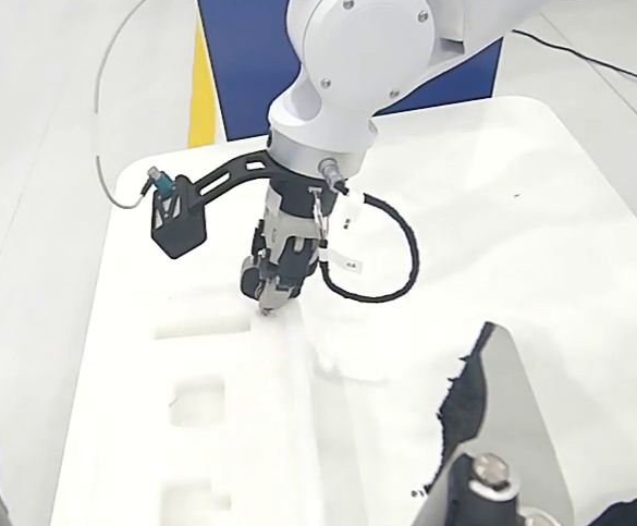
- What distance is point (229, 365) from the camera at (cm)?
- 47 cm or so.
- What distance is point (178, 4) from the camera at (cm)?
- 266 cm or so.
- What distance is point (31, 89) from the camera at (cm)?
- 222 cm or so.
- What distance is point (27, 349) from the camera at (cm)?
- 127 cm or so.
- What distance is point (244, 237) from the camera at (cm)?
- 63 cm or so.
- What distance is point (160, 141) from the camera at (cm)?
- 187 cm or so.
